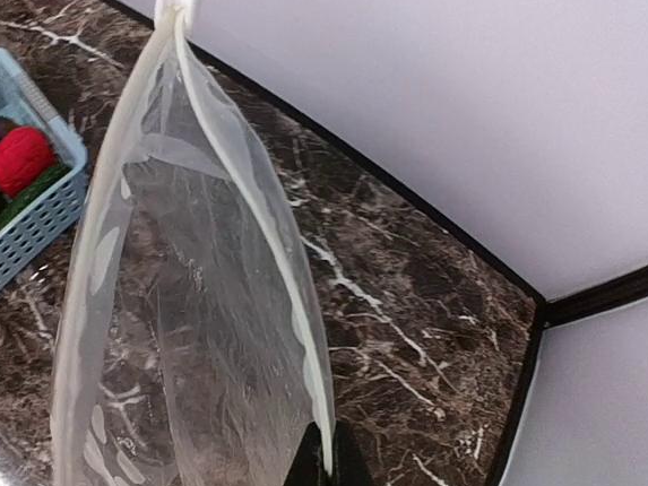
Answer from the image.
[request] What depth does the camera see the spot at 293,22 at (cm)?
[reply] The camera is 39.1cm from the spot at 293,22.
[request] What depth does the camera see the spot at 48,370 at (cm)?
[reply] The camera is 26.9cm from the spot at 48,370.
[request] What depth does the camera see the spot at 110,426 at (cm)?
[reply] The camera is 27.2cm from the spot at 110,426.
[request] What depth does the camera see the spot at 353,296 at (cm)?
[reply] The camera is 40.4cm from the spot at 353,296.
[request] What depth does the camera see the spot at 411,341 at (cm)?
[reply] The camera is 40.9cm from the spot at 411,341.
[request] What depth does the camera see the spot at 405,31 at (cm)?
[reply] The camera is 34.5cm from the spot at 405,31.
